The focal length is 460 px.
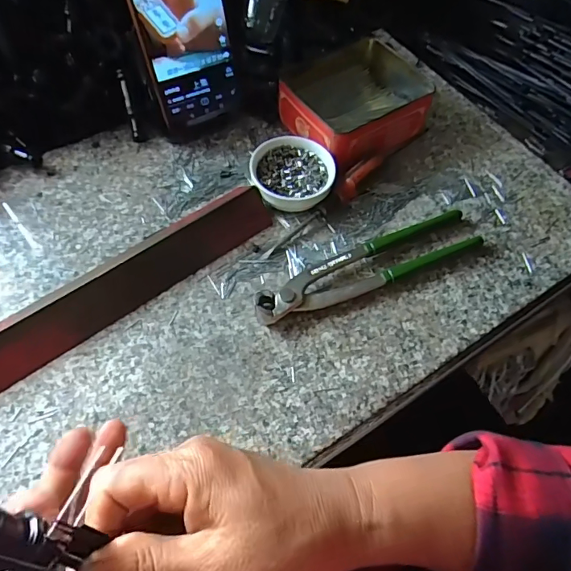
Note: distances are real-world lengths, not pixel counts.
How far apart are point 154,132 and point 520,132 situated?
1.289 feet

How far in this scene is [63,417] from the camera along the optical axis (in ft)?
1.015

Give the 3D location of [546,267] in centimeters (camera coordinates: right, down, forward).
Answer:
(22.2, -1.5, 39.3)

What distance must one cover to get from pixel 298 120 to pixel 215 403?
268 mm

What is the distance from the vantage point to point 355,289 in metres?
0.360

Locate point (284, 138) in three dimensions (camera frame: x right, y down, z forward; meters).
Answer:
(-0.001, -0.131, 0.414)

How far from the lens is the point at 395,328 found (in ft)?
1.166

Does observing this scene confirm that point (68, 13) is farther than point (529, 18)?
No

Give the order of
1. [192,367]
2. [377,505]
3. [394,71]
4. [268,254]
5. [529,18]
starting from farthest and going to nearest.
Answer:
[529,18] → [394,71] → [268,254] → [192,367] → [377,505]

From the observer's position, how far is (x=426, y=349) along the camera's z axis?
0.348m

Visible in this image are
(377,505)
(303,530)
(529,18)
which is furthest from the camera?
(529,18)

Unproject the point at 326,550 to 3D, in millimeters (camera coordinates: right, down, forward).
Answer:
(17, 114, 199)

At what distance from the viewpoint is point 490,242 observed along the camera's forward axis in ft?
1.318

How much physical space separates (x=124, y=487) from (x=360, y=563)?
110 mm

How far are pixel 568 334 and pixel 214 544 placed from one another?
78.5cm

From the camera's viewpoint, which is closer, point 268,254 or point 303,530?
point 303,530

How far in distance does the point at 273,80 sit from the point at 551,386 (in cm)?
75.8

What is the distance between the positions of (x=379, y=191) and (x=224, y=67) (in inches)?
7.01

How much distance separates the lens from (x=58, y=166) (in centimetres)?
42.1

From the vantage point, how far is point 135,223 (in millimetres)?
393

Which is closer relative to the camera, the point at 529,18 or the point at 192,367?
the point at 192,367

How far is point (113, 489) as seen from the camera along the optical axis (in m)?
0.192

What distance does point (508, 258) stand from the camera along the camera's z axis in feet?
1.302
